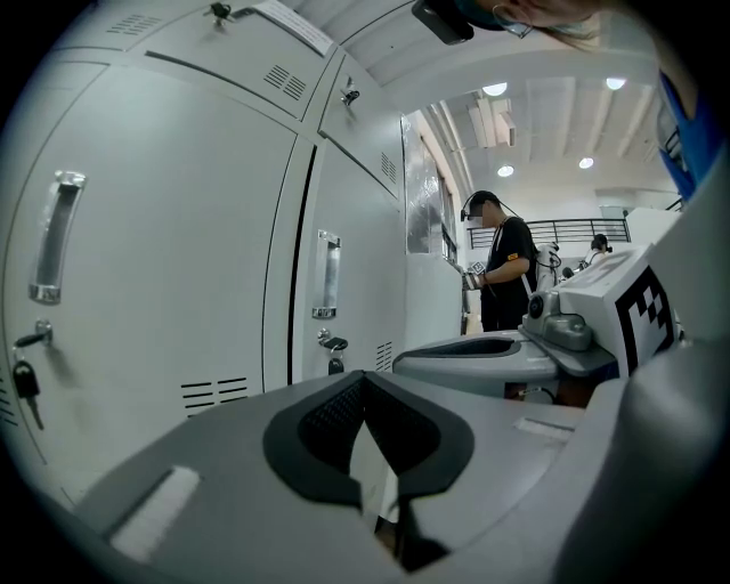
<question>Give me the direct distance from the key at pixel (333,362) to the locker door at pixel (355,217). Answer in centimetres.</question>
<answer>23.7 centimetres</answer>
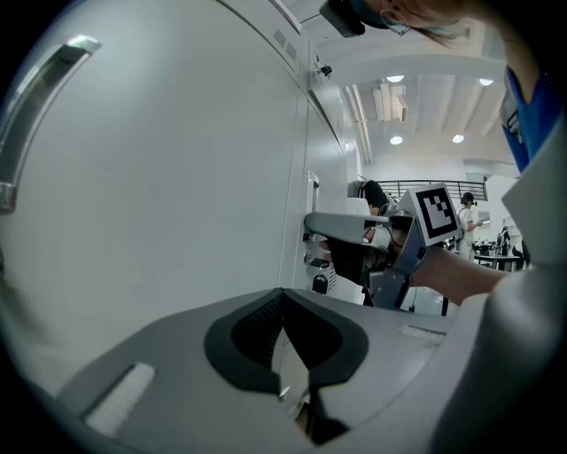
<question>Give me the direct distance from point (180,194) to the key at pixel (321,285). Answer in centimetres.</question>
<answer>21.6 centimetres</answer>
